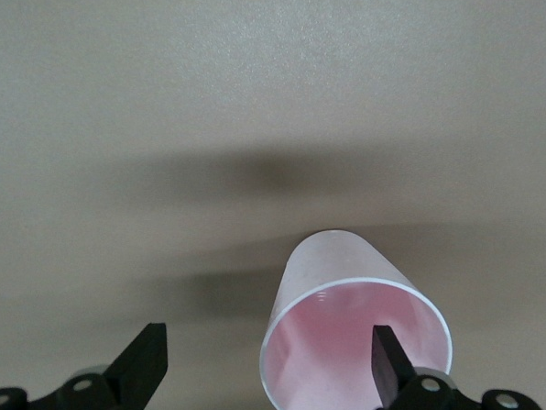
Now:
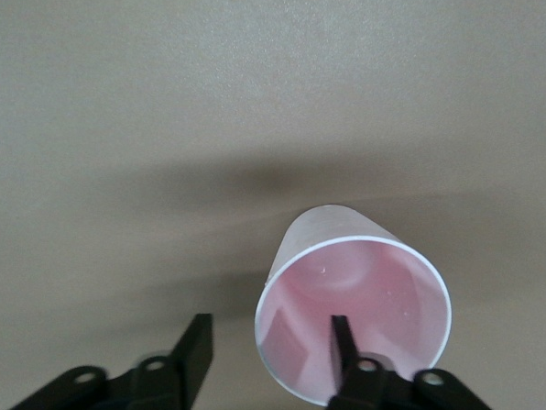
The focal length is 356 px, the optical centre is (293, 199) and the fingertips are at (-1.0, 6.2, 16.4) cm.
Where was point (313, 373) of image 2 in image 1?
[312, 402]
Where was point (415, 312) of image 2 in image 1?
[415, 346]
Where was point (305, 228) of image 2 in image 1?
[312, 260]
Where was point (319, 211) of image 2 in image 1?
[325, 238]
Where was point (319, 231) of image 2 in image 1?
[326, 266]
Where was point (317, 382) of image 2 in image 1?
out of view
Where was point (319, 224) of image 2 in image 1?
[326, 256]
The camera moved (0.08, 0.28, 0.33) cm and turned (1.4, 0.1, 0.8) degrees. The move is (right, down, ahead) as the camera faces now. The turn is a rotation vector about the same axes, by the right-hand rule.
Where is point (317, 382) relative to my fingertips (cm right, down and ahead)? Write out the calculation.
Same point in image 1: out of view, so can't triangulate
Depth by eye ≈ 14.9 cm
Right of the camera = (x − centre x) × depth / focal length = (317 − 293) × 14.9 / 356 = 1.0 cm
Down from the camera = (y − centre y) × depth / focal length = (382 − 199) × 14.9 / 356 = 7.7 cm
Offset = (right, down, depth) − fingertips = (1.0, 7.7, 14.9) − (-1.0, 6.2, 16.4) = (2.0, 1.5, -1.5) cm
Would closing now pinch that exact spot? maybe
